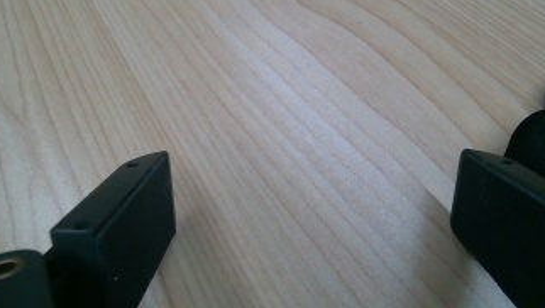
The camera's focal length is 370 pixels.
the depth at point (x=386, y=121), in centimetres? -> 11.9 centimetres.
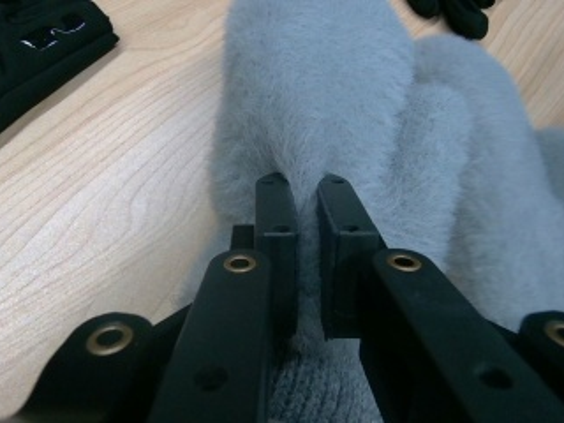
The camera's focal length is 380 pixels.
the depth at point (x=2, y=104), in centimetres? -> 16.9 centimetres.
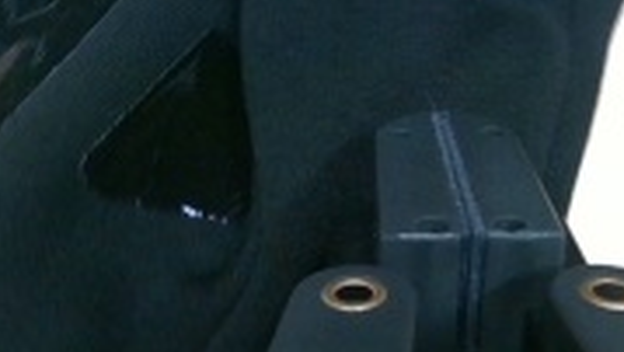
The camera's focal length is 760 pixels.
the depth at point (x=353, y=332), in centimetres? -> 7.1 centimetres.
